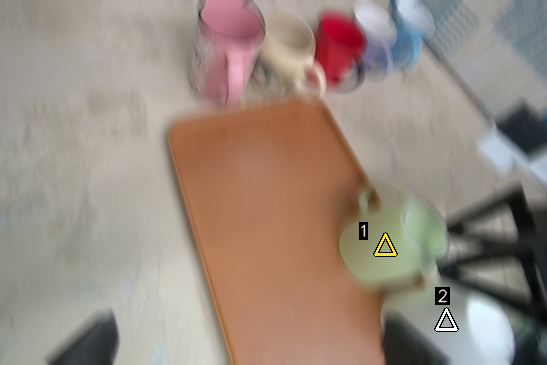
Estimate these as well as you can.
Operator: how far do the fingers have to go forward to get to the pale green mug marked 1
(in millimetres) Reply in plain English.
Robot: Along the gripper's pointing direction, the pale green mug marked 1 lies ahead of the fingertips by 163 mm.
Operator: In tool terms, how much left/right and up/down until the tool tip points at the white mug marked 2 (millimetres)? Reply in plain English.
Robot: Aiming the tool tip at the white mug marked 2 without moving forward requires 192 mm to the right and 174 mm down.
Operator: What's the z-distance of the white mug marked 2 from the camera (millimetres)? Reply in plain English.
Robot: From the viewpoint of this photo, the white mug marked 2 is 270 mm away.
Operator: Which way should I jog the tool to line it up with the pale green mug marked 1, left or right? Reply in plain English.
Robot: Compared with the jaws, the pale green mug marked 1 is off to the right.
